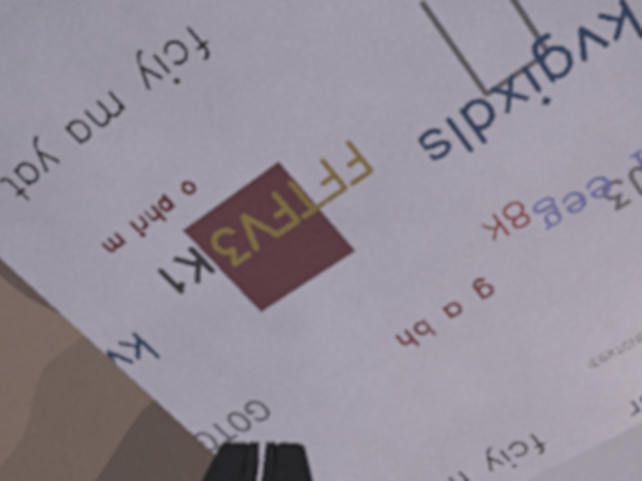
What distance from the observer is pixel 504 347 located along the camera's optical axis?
0.662ft

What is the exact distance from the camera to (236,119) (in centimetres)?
17.3

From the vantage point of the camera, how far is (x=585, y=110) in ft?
0.550

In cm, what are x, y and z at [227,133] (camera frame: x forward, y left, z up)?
(17.4, 2.3, 2.6)

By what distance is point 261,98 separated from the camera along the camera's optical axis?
0.170m

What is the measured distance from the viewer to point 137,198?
0.184 m

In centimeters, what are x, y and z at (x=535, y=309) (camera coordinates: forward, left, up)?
(19.5, -5.8, -1.9)

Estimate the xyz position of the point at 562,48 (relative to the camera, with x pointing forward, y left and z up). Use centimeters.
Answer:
(16.1, -5.5, 4.4)

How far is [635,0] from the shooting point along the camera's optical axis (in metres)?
0.155

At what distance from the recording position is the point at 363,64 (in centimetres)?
16.5

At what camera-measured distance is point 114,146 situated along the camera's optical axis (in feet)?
0.582

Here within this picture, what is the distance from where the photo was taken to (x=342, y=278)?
0.193 m
